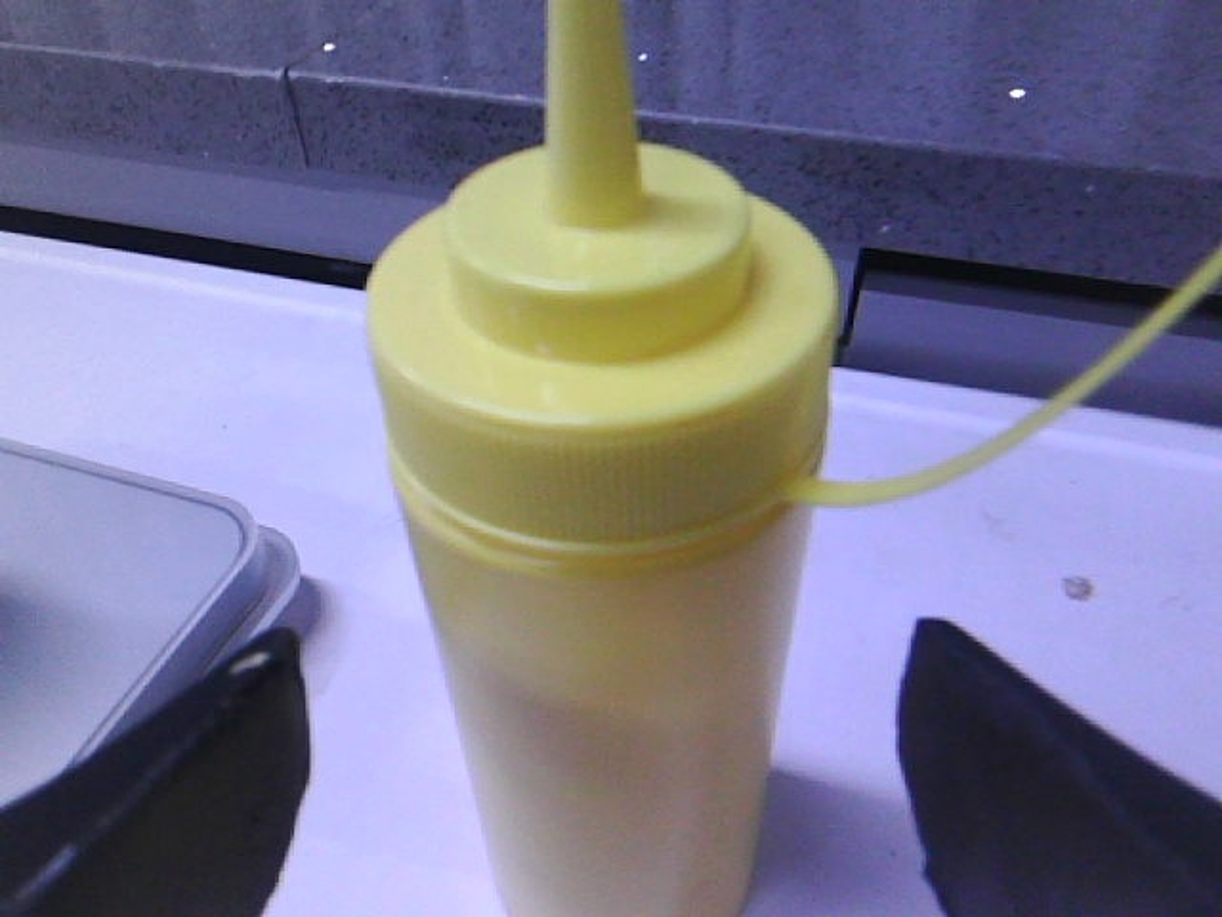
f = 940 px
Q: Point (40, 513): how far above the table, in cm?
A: 3.7 centimetres.
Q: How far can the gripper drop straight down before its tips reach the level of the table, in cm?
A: 13.4 centimetres.
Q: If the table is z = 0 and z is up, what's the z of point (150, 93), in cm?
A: 8.5 centimetres.
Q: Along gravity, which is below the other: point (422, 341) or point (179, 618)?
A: Point (179, 618).
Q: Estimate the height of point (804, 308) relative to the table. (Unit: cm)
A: 16.8 centimetres.
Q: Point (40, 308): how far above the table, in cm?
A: 0.0 centimetres.
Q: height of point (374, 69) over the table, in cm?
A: 9.8 centimetres.
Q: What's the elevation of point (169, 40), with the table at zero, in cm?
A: 9.8 centimetres.
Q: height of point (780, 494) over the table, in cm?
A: 14.8 centimetres.
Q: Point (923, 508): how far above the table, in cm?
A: 0.0 centimetres.
